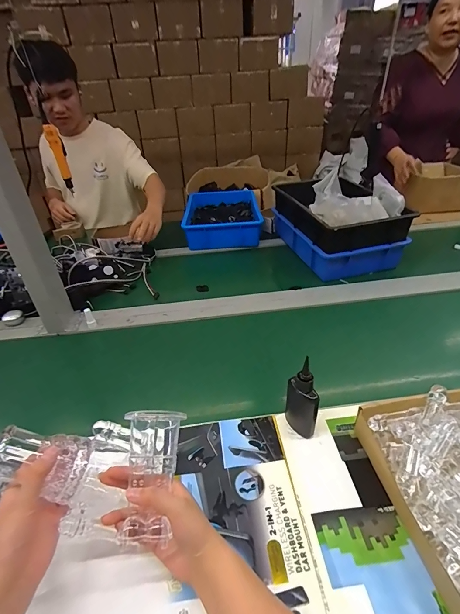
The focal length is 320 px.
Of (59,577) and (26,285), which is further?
(26,285)

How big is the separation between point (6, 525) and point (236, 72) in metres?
2.864

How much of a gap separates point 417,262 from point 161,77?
225.6 centimetres

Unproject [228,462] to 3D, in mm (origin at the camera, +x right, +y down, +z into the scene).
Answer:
(-3, 230, 474)

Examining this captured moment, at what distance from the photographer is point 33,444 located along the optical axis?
36.2 cm

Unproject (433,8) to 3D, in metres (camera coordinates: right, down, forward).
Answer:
(0.736, -1.078, 1.157)

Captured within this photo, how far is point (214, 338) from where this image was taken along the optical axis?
2.693 ft

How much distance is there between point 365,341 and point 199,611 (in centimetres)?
69.8

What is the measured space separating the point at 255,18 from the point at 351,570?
292.2 centimetres

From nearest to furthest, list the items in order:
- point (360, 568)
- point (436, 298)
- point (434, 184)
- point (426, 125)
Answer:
point (360, 568)
point (436, 298)
point (434, 184)
point (426, 125)

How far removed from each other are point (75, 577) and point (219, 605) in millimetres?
181

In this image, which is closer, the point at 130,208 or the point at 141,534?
the point at 141,534

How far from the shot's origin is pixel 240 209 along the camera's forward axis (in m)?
1.312

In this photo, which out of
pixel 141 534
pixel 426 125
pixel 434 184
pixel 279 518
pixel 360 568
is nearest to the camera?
pixel 141 534

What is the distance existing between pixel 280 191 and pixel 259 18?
2.004m

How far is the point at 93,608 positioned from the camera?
34.9 cm

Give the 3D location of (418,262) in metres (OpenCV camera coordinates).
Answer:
(0.717, -0.169, 1.219)

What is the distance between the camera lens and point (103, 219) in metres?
1.457

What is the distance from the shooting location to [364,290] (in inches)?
33.26

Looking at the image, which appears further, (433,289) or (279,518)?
(433,289)

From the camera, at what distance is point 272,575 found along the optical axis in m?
0.365

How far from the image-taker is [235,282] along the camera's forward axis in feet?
3.932

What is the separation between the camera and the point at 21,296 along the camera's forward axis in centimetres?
80.7
